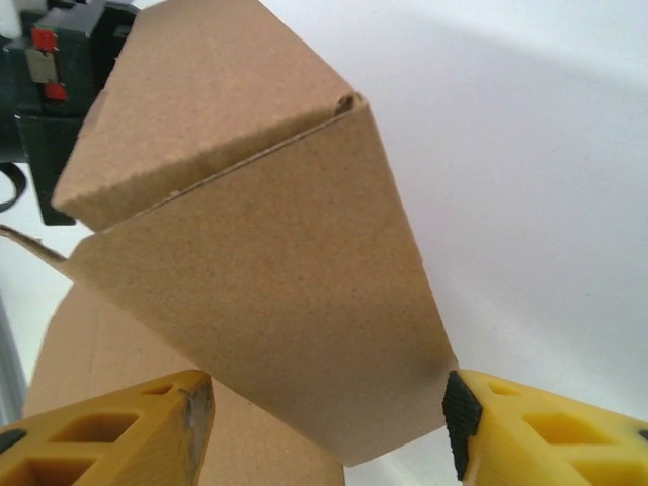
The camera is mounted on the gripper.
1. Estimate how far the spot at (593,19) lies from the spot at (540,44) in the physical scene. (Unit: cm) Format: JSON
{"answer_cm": 3.3}
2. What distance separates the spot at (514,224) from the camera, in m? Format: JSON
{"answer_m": 0.232}
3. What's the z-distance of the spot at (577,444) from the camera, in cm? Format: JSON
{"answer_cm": 6.2}
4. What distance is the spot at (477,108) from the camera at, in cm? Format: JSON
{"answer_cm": 27.1}
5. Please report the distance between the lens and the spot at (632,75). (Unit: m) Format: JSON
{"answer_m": 0.236}
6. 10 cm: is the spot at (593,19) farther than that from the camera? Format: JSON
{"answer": true}
